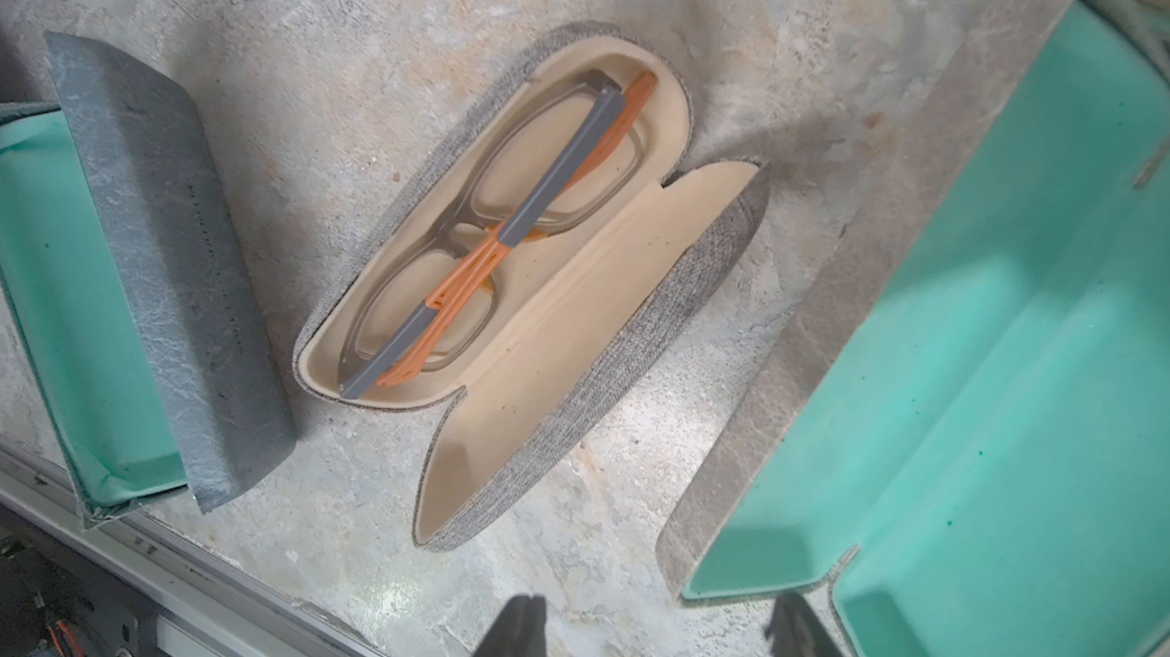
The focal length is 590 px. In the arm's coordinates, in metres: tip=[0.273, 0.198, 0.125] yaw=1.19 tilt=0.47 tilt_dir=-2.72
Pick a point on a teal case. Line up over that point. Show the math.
Teal case: at (1023, 363)
Spot straight below the gripper: (735, 464)
Offset right in the picture ≈ 0.070 m
Offset up in the picture ≈ 0.016 m
Picture right, in the arm's axes = (cos(yaw), sin(yaw)) = (cos(1.19), sin(1.19)) = (0.372, 0.928)
Picture up, in the arm's axes = (-sin(yaw), cos(yaw)) = (-0.928, 0.372)
Move = offset right × picture right + offset up × picture up = 0.070 × (0.372, 0.928) + 0.016 × (-0.928, 0.372) = (0.011, 0.071) m
New position = tip + move = (0.273, 0.198) + (0.011, 0.071) = (0.284, 0.269) m
Distance to move = √(0.011² + 0.071²) = 0.072 m
Lined up before moving (within 0.02 m)? 0.072 ≥ 0.02, so no
